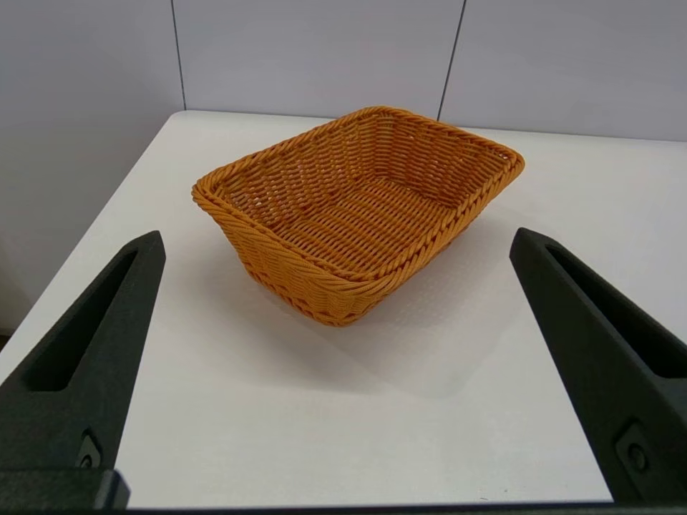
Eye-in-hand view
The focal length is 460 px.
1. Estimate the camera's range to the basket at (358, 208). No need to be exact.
54 centimetres
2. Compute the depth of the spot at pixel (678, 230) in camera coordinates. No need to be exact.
58 centimetres
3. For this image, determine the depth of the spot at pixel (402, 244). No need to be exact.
49 centimetres
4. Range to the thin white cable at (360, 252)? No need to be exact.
Can't see any thin white cable
